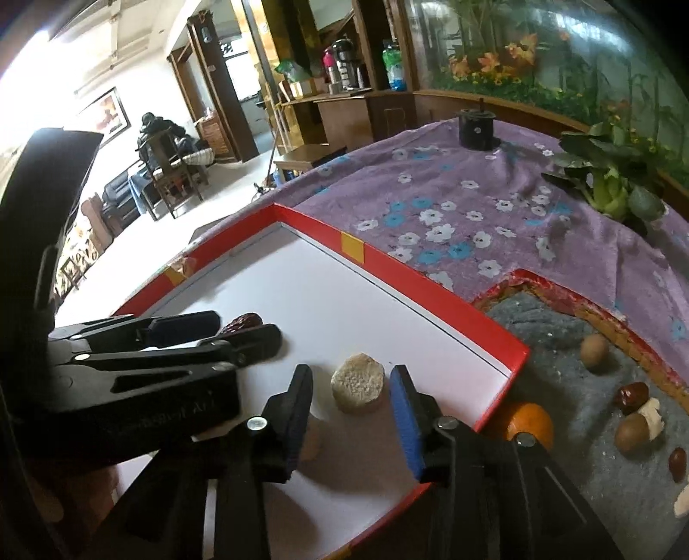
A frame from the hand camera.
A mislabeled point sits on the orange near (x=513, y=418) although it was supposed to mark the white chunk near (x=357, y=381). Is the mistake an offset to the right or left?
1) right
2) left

1

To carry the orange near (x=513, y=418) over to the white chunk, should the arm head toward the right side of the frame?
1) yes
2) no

2

